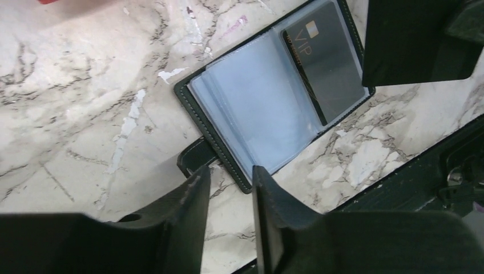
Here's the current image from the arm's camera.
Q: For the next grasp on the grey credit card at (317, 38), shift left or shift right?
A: right
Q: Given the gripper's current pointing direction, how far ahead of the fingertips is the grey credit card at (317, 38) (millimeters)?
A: 103
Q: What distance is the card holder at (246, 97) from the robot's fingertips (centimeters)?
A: 6
